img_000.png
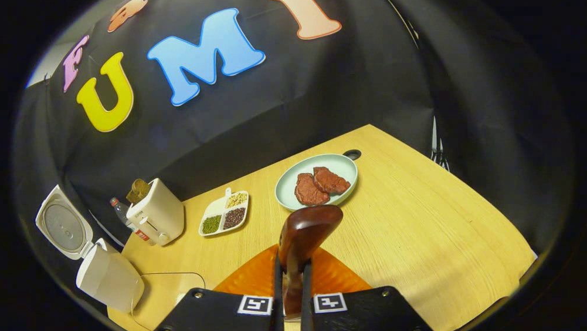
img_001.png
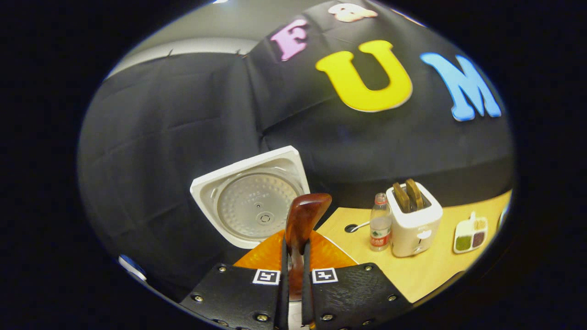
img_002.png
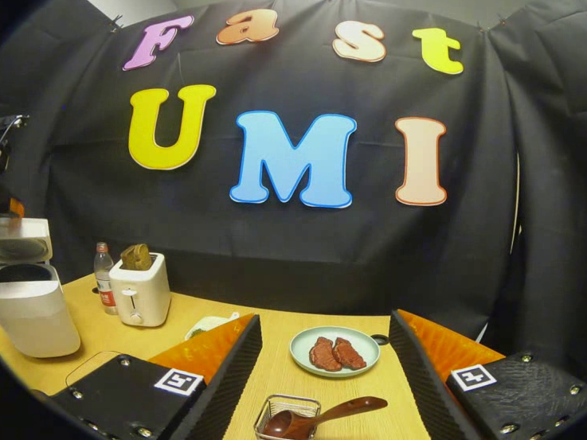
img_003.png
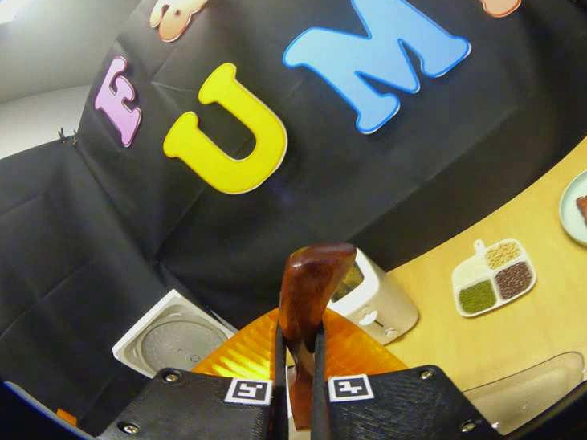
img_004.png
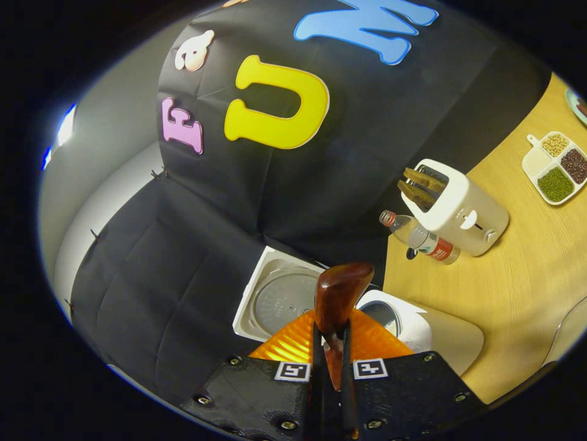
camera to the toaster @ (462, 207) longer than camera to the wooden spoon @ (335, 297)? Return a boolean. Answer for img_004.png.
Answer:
True
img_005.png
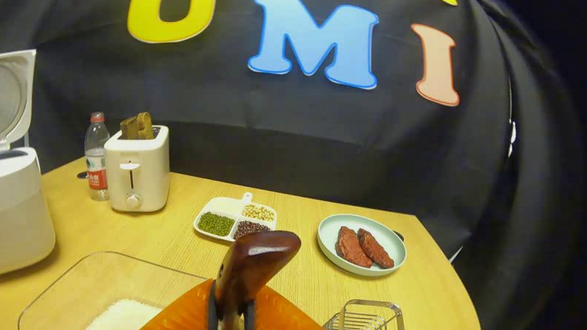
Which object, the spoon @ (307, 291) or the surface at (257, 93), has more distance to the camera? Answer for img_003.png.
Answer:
The surface at (257, 93).
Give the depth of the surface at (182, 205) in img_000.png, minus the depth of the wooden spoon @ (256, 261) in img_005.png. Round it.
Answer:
53 cm.
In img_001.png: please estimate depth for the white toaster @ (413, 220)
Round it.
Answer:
~22 cm.
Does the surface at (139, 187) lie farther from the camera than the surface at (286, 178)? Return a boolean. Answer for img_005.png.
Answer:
False
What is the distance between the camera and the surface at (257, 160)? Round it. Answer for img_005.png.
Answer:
~67 cm.
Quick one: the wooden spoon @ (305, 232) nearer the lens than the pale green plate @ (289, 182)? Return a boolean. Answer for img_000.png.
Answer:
True
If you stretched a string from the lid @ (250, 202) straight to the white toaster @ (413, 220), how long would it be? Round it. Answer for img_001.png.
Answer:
~34 cm.
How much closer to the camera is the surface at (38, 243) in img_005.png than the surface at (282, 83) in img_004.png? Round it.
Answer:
25 cm.
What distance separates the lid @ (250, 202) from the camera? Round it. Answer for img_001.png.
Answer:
~25 cm.
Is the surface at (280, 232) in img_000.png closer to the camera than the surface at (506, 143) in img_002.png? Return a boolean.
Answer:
True
